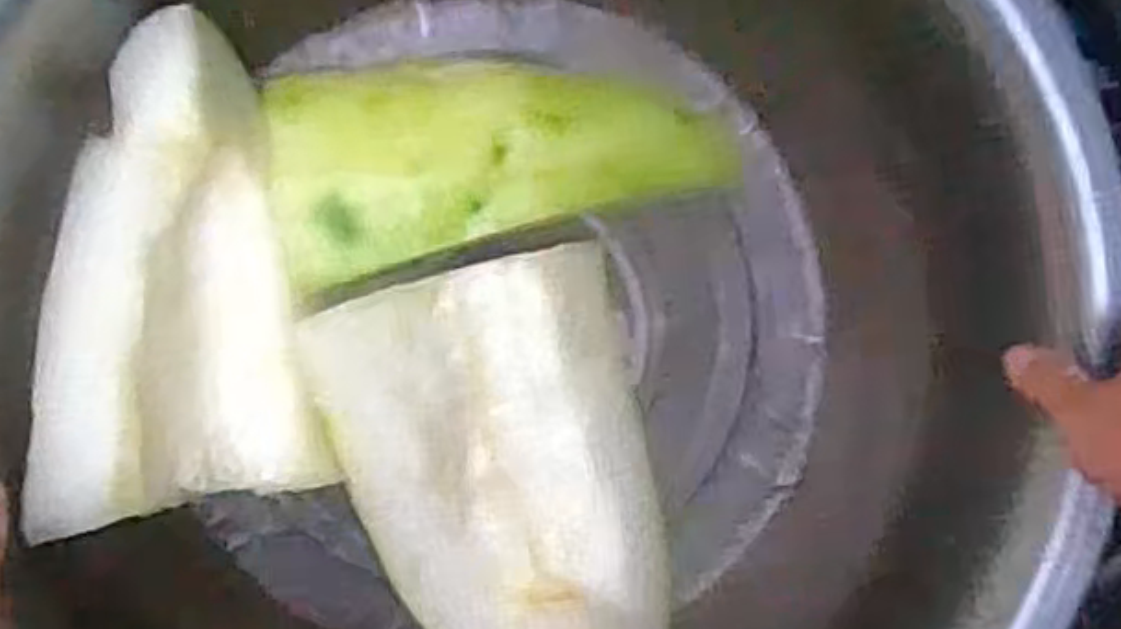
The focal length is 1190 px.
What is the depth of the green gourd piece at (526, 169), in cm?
55.3
